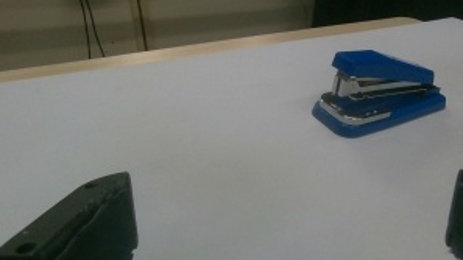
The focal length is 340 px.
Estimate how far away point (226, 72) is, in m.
0.385
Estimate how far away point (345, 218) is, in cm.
21.4
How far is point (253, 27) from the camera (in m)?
1.688
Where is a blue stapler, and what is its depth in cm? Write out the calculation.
Position in the image: (384, 94)
Endpoints: (371, 130), (395, 58)
Size in the image = √((395 − 371)² + (130 − 58)²) = 76 px
Physical size ≈ 6.5 cm
Distance from the camera = focal length × physical size ÷ size in the image = 340 × 6.5 ÷ 76 = 29.1 cm
